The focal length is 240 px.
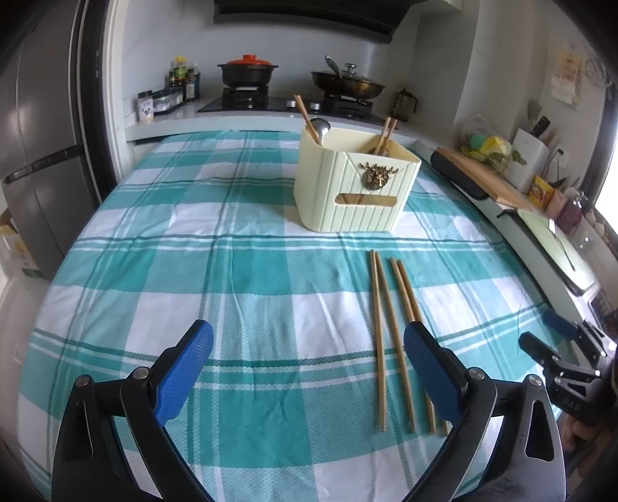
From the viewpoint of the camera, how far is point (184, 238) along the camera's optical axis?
0.960ft

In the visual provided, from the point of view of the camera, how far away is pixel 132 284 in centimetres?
22.6

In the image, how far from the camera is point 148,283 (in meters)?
0.233

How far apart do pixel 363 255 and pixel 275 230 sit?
0.413ft

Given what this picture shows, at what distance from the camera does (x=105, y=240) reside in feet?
0.866

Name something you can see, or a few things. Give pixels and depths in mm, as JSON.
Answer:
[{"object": "cream utensil holder", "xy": [353, 188], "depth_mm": 296}, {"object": "teal checked tablecloth", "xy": [232, 278], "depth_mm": 258}]

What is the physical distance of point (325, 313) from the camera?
24.4cm

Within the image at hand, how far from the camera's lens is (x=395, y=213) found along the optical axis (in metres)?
0.342

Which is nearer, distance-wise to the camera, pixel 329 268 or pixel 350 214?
pixel 329 268

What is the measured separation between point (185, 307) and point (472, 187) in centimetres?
66.7

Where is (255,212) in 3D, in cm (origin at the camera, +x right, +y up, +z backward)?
(-7.8, 6.5, -35.3)

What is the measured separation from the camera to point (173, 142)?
0.557 metres

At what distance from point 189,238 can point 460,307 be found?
379mm

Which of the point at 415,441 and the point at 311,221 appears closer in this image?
the point at 415,441

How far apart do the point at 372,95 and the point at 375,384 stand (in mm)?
1003

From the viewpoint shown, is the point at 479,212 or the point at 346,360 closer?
the point at 346,360

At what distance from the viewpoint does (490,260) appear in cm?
35.9

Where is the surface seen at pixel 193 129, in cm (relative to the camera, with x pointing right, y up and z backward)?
(-35.0, 38.9, -60.4)
